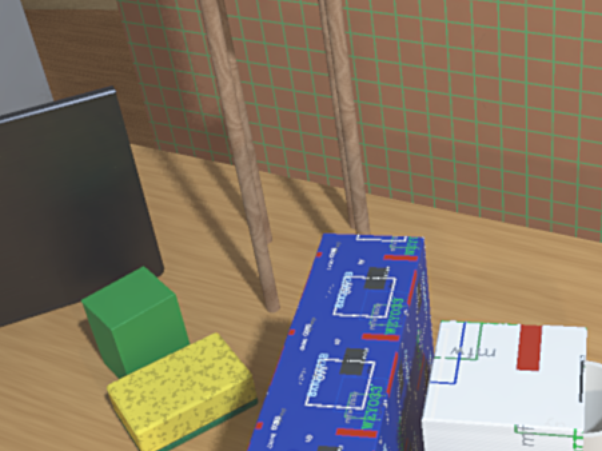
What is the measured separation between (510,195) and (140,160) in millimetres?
450

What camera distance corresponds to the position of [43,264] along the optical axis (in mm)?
861

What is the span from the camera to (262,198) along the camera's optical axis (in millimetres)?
908

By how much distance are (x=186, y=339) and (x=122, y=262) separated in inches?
4.48

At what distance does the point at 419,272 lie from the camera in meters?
0.58

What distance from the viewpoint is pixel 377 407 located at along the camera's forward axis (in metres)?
0.49

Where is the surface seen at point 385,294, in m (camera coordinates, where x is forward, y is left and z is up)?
(0.557, -0.046, -0.038)

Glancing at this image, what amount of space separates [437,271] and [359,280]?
12.35 inches

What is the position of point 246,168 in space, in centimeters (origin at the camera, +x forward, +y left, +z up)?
(77.4, 4.1, 4.2)

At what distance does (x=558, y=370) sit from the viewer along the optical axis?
19.29 inches

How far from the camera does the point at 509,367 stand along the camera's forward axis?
1.629ft

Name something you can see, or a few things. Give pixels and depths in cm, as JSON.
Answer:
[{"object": "box", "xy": [506, 444], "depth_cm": 47.6}, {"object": "block", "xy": [135, 322], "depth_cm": 77.5}]

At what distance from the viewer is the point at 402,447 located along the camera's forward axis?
0.55 metres

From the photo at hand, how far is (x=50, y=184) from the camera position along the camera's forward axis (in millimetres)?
807
